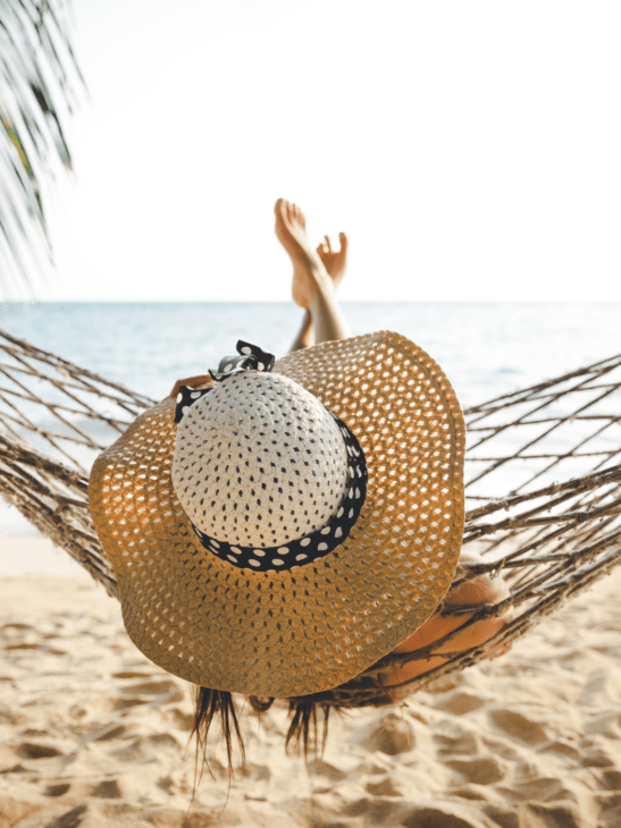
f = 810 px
<question>Not the length, the width: how wide is the hat crown located at (259,461), in centimeters? Digits only.</question>
<answer>17.6</answer>
